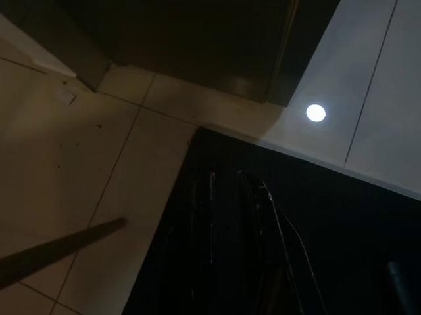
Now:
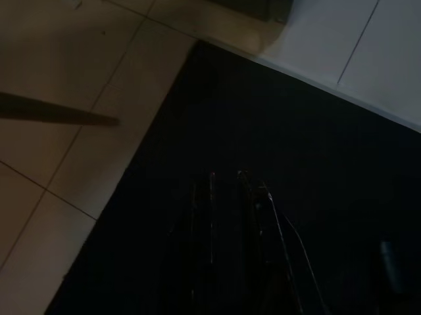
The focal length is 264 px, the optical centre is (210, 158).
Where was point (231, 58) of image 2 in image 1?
[234, 143]
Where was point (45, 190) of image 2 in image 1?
[55, 302]
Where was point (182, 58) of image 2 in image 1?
[184, 146]
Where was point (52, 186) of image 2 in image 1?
[62, 297]
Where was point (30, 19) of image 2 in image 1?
[25, 119]
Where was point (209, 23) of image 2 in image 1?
[207, 108]
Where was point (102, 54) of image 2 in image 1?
[102, 149]
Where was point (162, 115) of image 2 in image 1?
[171, 209]
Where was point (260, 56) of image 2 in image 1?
[263, 138]
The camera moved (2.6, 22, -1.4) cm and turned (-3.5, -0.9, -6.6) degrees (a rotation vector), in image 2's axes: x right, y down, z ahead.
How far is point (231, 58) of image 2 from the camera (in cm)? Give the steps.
Match in image 1: (234, 143)
Lens distortion: small
Corrected for the turn = (234, 143) rotated by (3.5, 0.9, 6.6) degrees = (241, 130)
Shift in y = 130 - 58 = 72 px
Pixels from centre = 130 - 158 = -28 px
Depth = (focal length × move down - pixels from centre × move ahead) / shift = (264 × 22 - (-28) × (-1.4)) / 72 = (5808 - 39.2) / 72 = 5768.8 / 72 = 80.1 cm
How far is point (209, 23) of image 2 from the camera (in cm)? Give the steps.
Match in image 1: (207, 108)
Lens distortion: small
Corrected for the turn = (207, 108) rotated by (3.5, 0.9, 6.6) degrees = (218, 91)
Shift in y = 91 - 23 = 68 px
Pixels from centre = 91 - 158 = -67 px
Depth = (focal length × move down - pixels from centre × move ahead) / shift = (264 × 22 - (-67) × (-1.4)) / 68 = (5808 - 93.8) / 68 = 5714.2 / 68 = 84.0 cm
